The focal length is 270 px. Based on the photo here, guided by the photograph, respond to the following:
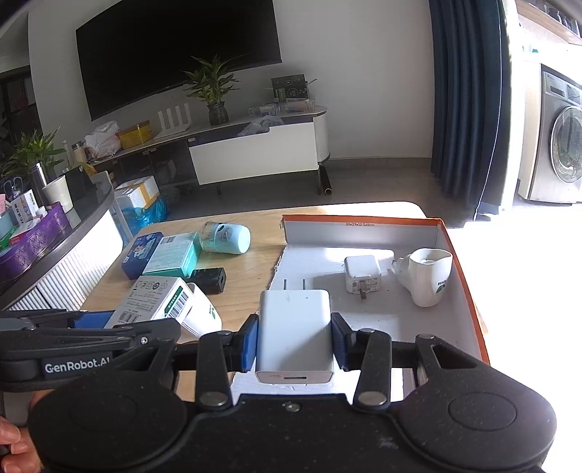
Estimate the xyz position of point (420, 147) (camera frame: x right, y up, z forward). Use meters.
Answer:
(0.803, 0.675, 1.480)

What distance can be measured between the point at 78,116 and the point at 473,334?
235.0 cm

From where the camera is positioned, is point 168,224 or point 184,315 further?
point 168,224

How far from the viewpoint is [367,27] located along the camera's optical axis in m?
1.054

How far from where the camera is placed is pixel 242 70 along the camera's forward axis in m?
1.266

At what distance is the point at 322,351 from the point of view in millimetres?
113

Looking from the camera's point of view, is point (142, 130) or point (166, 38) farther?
point (142, 130)

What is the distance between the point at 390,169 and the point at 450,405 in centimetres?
171.2

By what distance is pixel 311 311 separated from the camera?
0.126 metres

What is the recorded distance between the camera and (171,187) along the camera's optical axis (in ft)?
4.851

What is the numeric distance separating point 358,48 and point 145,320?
5.279ft

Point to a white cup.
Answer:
[202,314]

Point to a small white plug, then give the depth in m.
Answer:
[363, 274], 0.293 m

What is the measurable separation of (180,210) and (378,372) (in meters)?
1.586

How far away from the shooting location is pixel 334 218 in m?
0.367

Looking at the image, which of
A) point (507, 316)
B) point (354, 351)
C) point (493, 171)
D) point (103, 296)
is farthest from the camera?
point (493, 171)

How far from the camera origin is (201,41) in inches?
43.17

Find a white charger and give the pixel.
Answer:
(295,327)

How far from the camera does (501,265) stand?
813mm

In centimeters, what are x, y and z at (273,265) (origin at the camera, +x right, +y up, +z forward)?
(-2.6, -1.3, 37.5)

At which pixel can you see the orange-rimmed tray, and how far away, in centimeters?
(462,276), 24.6 centimeters
